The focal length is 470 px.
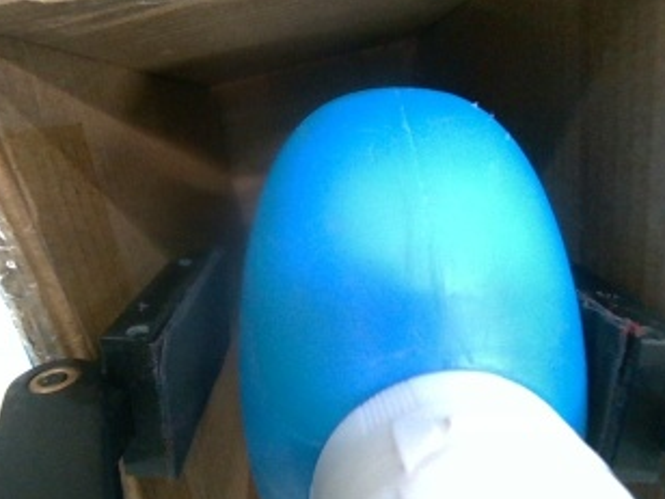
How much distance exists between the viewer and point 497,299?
0.067 meters

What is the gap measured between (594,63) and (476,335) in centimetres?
5.9

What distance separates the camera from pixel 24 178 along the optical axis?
6.9 cm

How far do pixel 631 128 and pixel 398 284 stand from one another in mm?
53

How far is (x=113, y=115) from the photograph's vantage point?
8.8cm

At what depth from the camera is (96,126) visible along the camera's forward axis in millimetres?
94

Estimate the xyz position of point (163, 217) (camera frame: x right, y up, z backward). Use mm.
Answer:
(-39, 7, -106)

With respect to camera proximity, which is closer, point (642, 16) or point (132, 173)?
point (642, 16)

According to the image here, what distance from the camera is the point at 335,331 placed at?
0.216 ft

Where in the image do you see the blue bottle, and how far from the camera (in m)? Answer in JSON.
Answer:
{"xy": [406, 273], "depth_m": 0.066}

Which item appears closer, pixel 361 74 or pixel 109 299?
pixel 109 299

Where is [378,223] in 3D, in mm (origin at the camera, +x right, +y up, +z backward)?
(7, 4, -68)

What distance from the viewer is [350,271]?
67 mm

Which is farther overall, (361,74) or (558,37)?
(361,74)

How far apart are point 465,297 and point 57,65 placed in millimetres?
69

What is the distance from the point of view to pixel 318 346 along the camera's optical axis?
0.066 m

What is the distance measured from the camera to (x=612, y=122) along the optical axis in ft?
0.286

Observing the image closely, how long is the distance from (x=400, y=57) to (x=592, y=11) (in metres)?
0.130
